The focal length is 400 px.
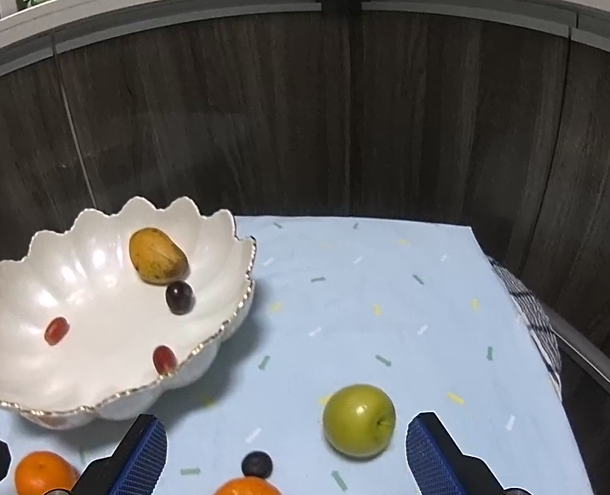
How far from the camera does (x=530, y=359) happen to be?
0.292 metres

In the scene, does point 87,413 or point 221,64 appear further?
point 221,64

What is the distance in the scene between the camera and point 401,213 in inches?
25.24

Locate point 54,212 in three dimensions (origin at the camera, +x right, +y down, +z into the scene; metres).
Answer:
(-0.360, -0.064, 0.498)

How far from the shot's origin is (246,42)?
20.88 inches

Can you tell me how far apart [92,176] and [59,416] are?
40.2cm

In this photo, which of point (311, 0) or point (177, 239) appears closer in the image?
point (177, 239)

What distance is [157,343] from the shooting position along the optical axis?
326mm

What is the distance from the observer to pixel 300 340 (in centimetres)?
33.5

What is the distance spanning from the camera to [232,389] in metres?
0.293

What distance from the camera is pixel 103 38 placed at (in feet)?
1.404

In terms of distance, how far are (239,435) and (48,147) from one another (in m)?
0.455

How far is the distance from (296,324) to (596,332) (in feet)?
1.112

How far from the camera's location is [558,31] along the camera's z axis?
0.298m

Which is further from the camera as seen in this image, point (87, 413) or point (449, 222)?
point (449, 222)

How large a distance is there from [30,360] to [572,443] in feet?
1.529

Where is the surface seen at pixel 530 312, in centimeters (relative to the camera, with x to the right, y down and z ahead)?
(22.7, 5.7, 35.2)

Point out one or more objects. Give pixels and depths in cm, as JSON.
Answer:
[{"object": "white bowl", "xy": [34, 319], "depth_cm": 33.9}]
